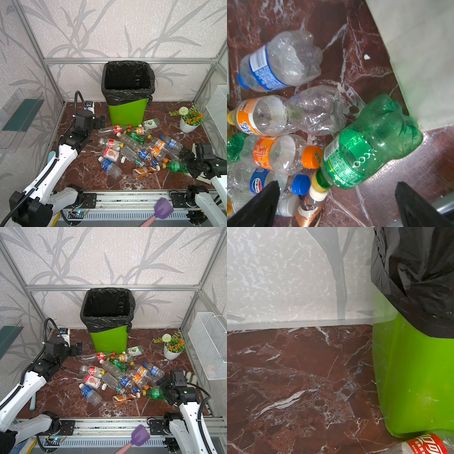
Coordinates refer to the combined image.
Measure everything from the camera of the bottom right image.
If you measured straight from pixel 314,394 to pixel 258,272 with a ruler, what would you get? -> 27.1 centimeters
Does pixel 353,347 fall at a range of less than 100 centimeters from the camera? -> yes
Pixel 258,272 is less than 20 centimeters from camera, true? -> no
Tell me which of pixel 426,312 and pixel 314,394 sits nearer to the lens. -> pixel 426,312
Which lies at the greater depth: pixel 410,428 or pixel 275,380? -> pixel 275,380
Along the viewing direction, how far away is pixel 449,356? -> 20.5 centimeters
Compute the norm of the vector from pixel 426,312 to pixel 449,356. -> 6.0 centimeters
